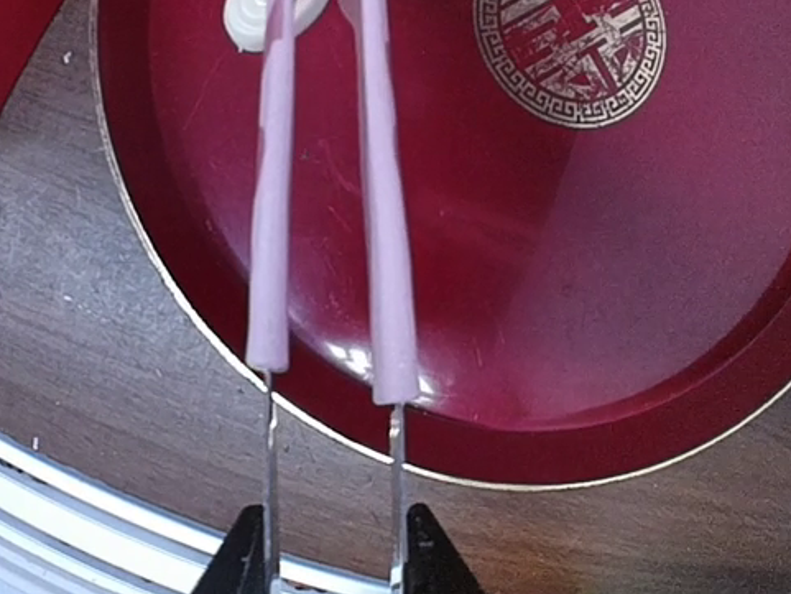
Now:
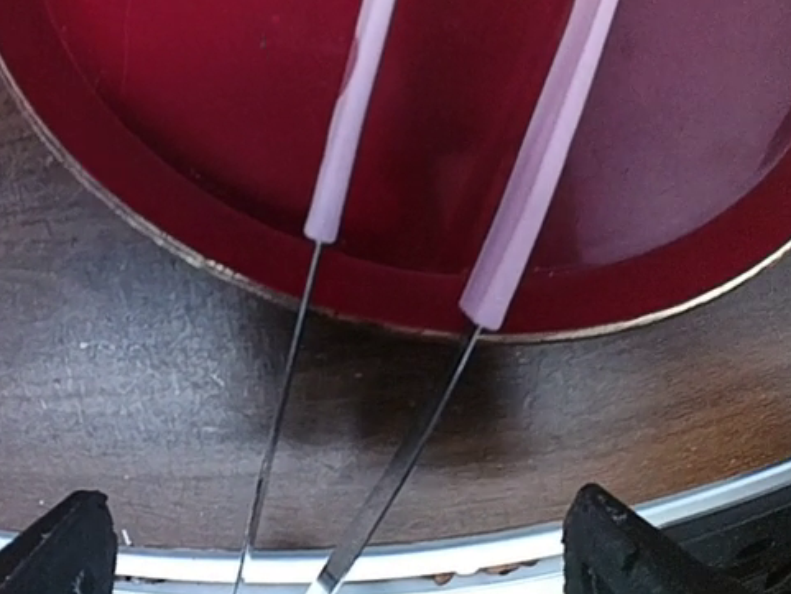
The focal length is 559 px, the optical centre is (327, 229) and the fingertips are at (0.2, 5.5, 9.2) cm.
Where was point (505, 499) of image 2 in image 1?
[321, 540]
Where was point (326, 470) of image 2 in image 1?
[206, 464]
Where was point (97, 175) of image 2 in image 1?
[128, 187]
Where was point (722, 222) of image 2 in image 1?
[566, 438]
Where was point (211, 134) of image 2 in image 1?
[231, 201]
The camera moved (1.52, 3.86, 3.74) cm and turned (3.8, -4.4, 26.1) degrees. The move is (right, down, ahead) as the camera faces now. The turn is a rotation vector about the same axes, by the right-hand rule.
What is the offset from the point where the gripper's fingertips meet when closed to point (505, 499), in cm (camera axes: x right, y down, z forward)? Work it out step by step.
Match in image 1: (321, 540)
Lens distortion: too large to triangulate
Estimated depth ≈ 14.6 cm
Right of the camera ≈ 5.3 cm
Down from the camera ≈ 8.0 cm
Offset = (right, down, depth) − fingertips = (5.3, 8.0, 14.6) − (0.2, 5.5, 9.2) = (5.1, 2.5, 5.4) cm
Between the fingers? no
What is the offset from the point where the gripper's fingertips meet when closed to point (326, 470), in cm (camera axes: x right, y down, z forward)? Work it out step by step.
Match in image 1: (206, 464)
Lens distortion: too large to triangulate
Estimated depth ≈ 15.0 cm
Right of the camera ≈ 0.0 cm
Down from the camera ≈ 6.9 cm
Offset = (right, down, depth) − fingertips = (0.0, 6.9, 15.0) − (0.2, 5.5, 9.2) = (-0.2, 1.4, 5.8) cm
Between the fingers? no
